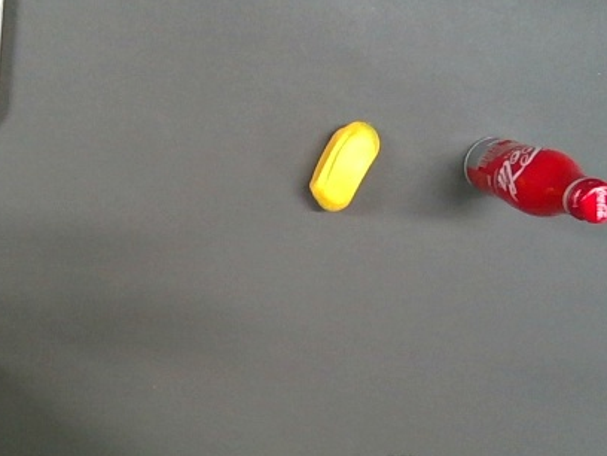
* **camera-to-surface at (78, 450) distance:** 59.5 centimeters
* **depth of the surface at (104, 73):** 50.9 centimeters
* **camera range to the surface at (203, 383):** 59.0 centimeters
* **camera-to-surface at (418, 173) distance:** 55.9 centimeters
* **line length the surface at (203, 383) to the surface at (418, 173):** 30.5 centimeters
